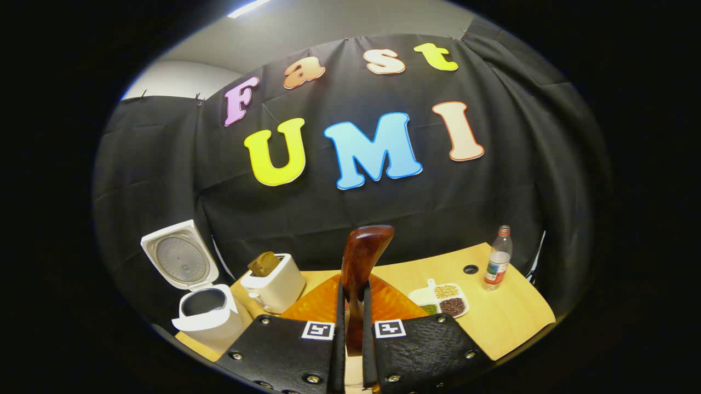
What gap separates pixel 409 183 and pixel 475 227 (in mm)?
387

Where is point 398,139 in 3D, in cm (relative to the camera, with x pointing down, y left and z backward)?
(-27.0, -18.8, -63.8)

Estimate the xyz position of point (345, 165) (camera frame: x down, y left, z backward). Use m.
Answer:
(-0.158, 0.020, -0.694)

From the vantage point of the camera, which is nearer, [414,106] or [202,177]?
[414,106]

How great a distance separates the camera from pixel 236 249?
2.848 ft

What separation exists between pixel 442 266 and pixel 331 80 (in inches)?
40.00

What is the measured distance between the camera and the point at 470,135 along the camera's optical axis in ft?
1.85

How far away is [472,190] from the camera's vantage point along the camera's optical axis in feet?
1.98

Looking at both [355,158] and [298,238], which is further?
[298,238]

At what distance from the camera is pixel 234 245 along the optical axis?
2.841 ft

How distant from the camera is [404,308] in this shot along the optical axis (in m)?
0.08

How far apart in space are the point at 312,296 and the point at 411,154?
66.2 centimetres

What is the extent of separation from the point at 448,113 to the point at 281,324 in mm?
832

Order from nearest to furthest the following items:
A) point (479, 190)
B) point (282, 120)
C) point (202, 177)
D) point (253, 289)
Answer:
point (253, 289) < point (479, 190) < point (282, 120) < point (202, 177)

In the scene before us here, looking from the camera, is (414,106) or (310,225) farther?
(310,225)

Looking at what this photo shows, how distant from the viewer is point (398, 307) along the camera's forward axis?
0.08 m

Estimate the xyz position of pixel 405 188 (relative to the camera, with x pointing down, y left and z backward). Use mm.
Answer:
(-51, -215, -664)

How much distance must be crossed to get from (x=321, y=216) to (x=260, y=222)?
13.55 inches

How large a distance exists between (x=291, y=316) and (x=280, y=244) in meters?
0.83

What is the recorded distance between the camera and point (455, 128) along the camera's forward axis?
57.5 centimetres

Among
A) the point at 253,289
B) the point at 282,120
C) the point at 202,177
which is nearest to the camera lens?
the point at 253,289

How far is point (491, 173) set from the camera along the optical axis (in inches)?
22.38

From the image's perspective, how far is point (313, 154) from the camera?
0.71 m
